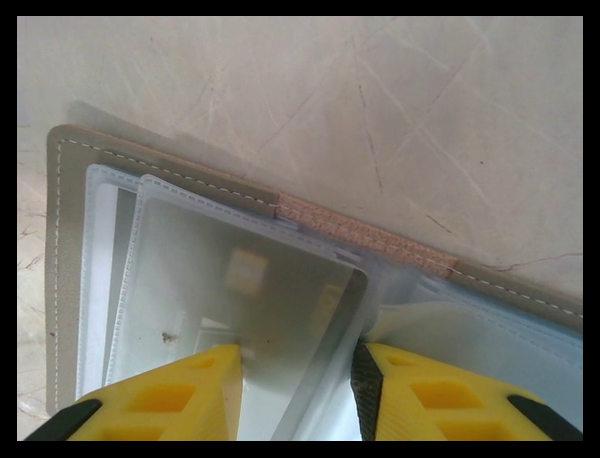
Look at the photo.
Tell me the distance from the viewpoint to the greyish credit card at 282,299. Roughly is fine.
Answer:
8 cm
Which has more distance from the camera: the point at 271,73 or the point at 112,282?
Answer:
The point at 112,282
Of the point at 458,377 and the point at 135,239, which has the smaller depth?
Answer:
The point at 458,377
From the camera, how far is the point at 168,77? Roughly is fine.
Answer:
8 cm
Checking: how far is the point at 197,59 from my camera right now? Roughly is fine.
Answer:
8 cm
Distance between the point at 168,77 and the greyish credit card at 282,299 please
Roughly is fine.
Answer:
6 cm
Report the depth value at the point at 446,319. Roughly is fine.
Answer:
8 cm
